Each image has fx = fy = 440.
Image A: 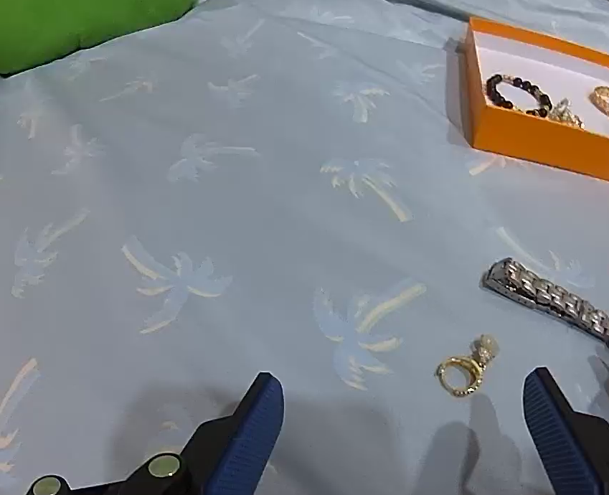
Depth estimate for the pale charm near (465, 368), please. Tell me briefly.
Close to 14.6 centimeters.
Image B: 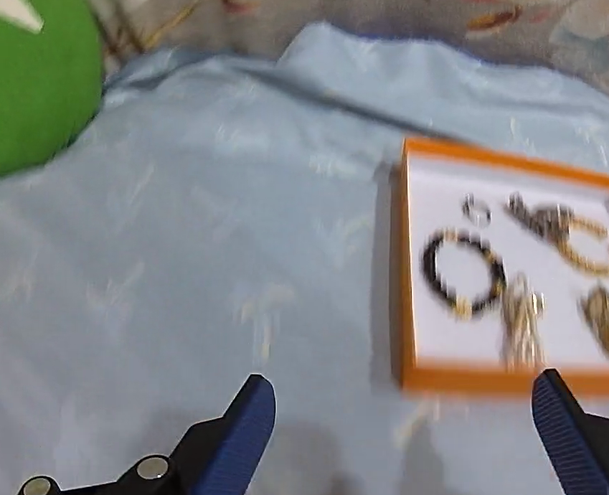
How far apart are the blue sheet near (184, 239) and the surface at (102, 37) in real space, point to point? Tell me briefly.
Roughly 32.9 centimeters in a straight line.
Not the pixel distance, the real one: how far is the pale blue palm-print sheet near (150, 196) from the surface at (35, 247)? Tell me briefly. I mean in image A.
Roughly 6.5 centimeters in a straight line.
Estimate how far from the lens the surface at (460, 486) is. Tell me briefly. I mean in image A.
Estimated at 11.6 centimeters.
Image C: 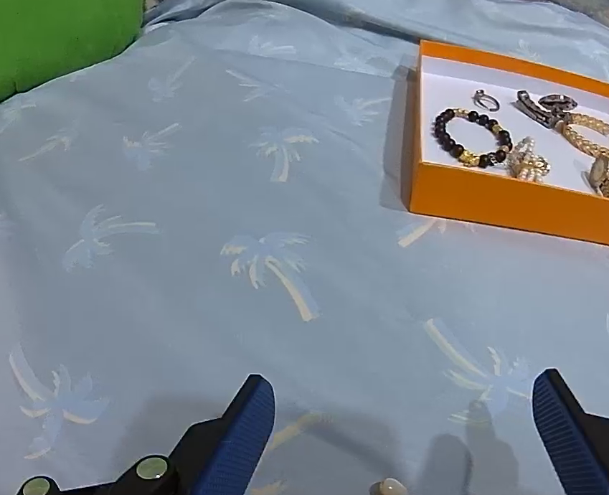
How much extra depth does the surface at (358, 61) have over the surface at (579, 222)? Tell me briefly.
About 16.9 centimeters further away.
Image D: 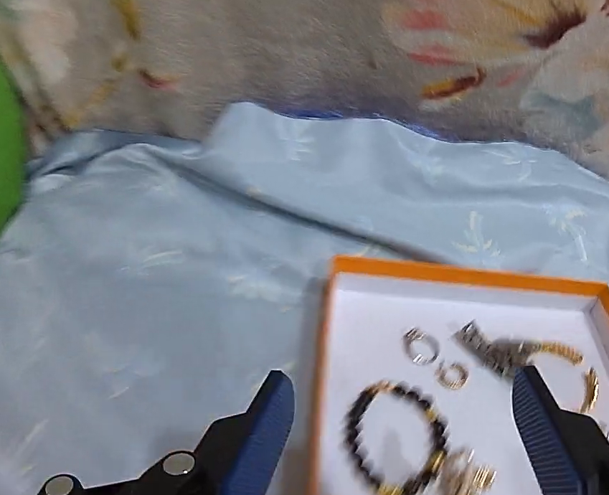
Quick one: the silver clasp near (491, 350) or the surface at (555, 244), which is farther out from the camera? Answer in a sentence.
That's the surface at (555, 244).
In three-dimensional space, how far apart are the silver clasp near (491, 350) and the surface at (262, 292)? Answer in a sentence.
I'd say 15.5 centimeters.
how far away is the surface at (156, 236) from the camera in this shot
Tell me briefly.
About 32.2 centimeters from the camera.
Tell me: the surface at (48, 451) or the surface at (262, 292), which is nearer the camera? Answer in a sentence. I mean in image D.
That would be the surface at (48, 451).
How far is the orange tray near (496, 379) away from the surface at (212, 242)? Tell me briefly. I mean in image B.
Somewhere around 18.3 centimeters.
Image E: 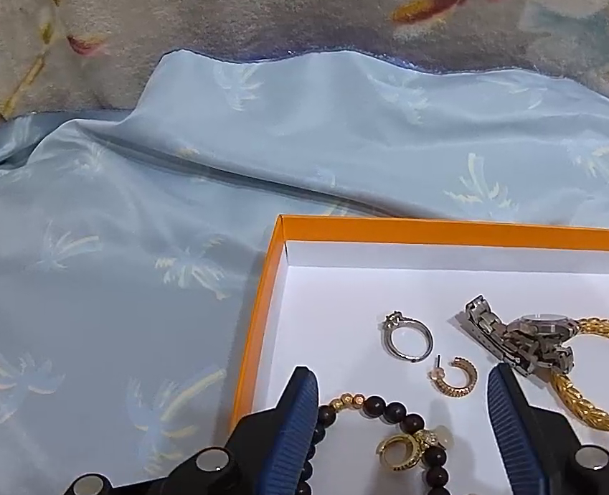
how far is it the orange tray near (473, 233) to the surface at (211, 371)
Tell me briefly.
About 13.5 centimeters.
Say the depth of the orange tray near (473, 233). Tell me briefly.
19.8 centimeters.
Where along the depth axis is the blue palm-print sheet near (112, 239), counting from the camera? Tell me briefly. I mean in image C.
About 20.4 centimeters from the camera.
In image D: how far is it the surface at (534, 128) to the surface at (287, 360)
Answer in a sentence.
The distance is about 30.4 centimeters.
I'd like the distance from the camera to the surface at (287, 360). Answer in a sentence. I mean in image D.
I'd say 25.6 centimeters.
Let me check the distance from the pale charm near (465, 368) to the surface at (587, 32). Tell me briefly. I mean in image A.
Roughly 43.9 centimeters.
